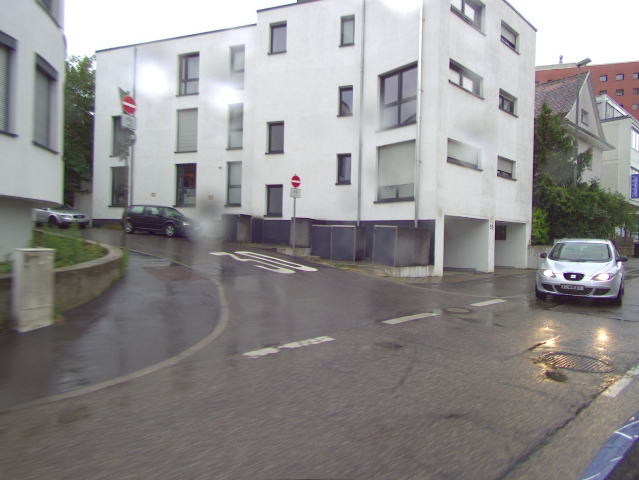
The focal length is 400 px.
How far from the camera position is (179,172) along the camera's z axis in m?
21.3

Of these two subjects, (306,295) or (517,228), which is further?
(517,228)

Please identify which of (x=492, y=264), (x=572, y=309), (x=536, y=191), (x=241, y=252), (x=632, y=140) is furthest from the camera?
(x=632, y=140)

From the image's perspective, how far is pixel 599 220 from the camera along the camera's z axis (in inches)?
816

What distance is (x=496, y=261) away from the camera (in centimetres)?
2051

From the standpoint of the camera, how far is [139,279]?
310 inches

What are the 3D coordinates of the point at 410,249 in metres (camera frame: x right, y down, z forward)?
(2.93, 0.28, 12.88)

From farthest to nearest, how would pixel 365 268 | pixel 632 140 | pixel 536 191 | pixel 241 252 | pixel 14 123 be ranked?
pixel 632 140
pixel 536 191
pixel 241 252
pixel 365 268
pixel 14 123

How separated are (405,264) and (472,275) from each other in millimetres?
3395

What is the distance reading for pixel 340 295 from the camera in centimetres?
888

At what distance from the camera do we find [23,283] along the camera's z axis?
17.3 ft

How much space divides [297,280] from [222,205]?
11.3 m

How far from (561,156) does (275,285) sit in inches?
730

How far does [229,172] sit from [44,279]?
49.9 feet

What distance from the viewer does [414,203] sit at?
1477cm

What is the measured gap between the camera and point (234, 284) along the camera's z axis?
8833mm

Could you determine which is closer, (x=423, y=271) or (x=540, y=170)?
(x=423, y=271)

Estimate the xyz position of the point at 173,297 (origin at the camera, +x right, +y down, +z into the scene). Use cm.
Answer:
(-268, 102, 724)

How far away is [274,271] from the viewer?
35.2ft

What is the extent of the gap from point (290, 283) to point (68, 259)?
461 centimetres

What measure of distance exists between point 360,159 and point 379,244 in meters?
4.94

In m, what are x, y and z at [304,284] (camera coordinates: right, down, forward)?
(-0.38, 1.03, 9.56)

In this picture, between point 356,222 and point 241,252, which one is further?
point 356,222
